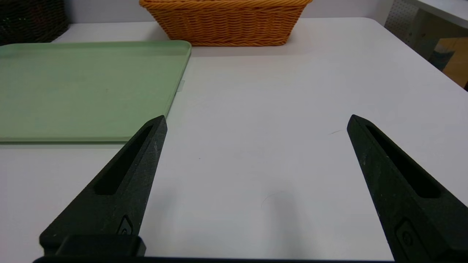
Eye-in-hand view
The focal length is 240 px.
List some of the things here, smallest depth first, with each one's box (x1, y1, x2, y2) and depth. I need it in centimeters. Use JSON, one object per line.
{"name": "green tray", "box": [0, 41, 191, 142], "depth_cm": 34.3}
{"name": "orange wicker basket", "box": [140, 0, 312, 46], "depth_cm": 41.2}

